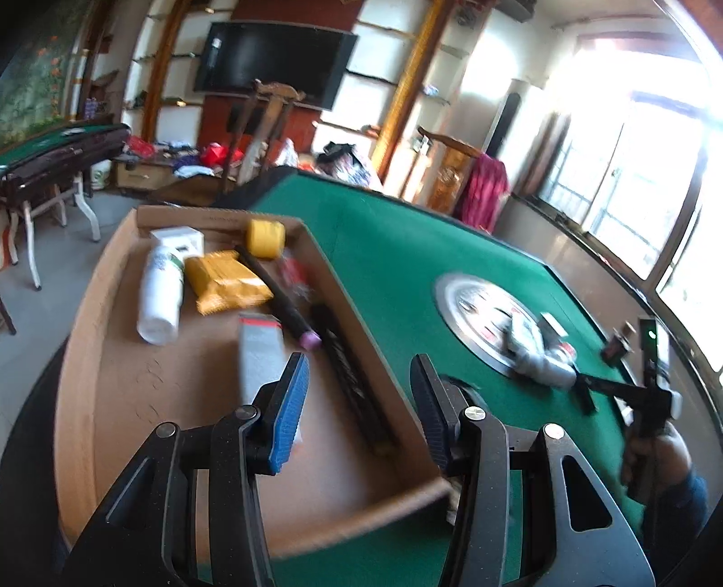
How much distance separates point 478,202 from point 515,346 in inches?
44.46

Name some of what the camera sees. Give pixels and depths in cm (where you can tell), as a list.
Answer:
- packet (225, 280): 19.0 cm
- bottle (161, 289): 15.8 cm
- tape roll (265, 239): 26.8 cm
- cardboard box (113, 361)

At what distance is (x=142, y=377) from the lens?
0.136 m

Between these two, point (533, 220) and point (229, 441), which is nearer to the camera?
point (229, 441)

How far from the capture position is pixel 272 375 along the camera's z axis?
15.1cm

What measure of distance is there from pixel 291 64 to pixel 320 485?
2.334 meters

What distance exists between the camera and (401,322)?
295 mm

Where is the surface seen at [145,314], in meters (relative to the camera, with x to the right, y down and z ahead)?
(-0.138, 0.012, 0.142)

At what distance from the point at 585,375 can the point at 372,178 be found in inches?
73.69

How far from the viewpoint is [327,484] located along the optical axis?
0.445 ft

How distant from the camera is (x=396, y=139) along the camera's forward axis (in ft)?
6.357

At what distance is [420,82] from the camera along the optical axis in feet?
5.374

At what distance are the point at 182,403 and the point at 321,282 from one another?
165 mm

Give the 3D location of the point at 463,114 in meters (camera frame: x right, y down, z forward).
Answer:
(0.843, -1.443, 1.764)

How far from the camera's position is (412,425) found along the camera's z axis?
0.508 ft

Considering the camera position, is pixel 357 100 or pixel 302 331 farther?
pixel 357 100

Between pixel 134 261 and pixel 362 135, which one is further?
pixel 362 135

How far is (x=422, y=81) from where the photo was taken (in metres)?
1.621
